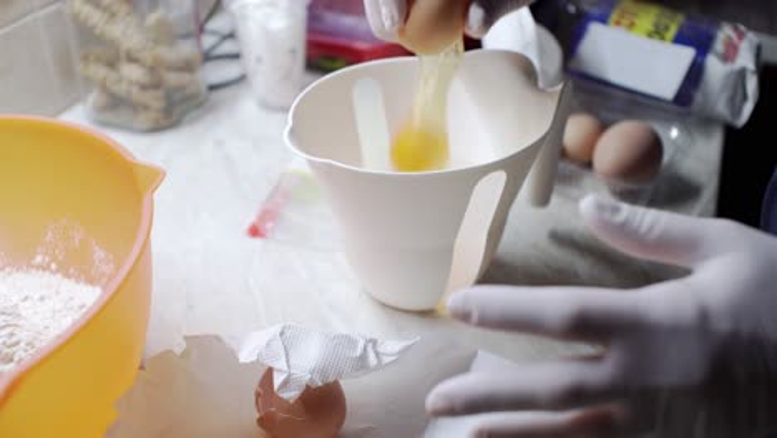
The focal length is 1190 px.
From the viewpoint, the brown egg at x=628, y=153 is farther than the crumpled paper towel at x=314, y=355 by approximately 18.7 cm.
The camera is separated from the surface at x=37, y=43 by 91.5 cm.
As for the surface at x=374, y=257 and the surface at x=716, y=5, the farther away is the surface at x=716, y=5.
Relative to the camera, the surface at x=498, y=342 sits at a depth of 76.0 cm.
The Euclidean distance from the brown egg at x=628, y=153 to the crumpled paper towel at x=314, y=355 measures 31.3 cm.
